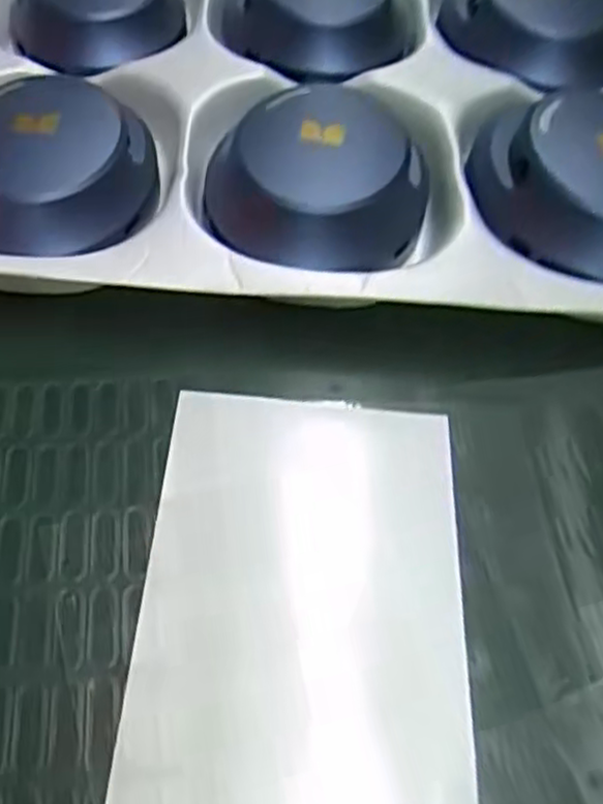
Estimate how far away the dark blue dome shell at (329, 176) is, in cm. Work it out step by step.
Edges: (205, 176), (428, 176)
True span ~ 7.5 cm
Apparent span = 428 - 205 = 223 px
Focal length ~ 770 px
Distance = focal length * true span / apparent span = 770 * 7.5 / 223 = 25.9 cm
